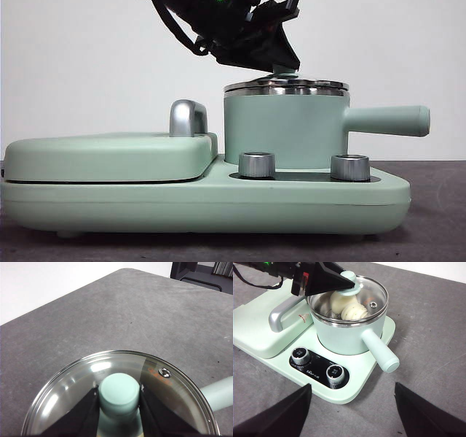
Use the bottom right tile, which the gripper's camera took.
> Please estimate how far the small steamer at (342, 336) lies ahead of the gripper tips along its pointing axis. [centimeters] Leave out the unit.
18.2
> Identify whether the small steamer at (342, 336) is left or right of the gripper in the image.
left
